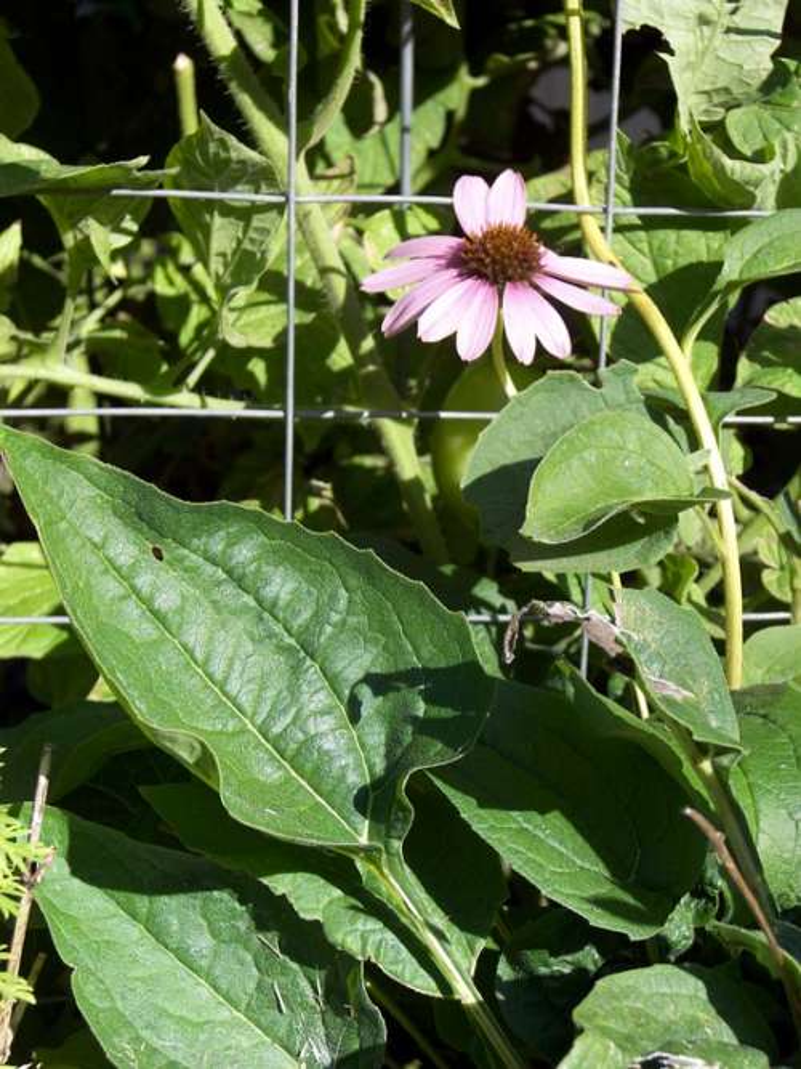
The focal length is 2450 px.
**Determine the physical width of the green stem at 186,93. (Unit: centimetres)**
It measures about 0.7 centimetres.

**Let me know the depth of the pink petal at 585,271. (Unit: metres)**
Roughly 0.776 metres from the viewpoint.

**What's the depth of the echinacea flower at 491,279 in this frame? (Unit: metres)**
I'd estimate 0.772 metres.

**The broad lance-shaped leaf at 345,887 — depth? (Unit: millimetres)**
Around 743 millimetres.

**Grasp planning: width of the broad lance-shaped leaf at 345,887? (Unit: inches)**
It's about 2.2 inches across.

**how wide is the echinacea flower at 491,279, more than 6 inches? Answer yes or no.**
no

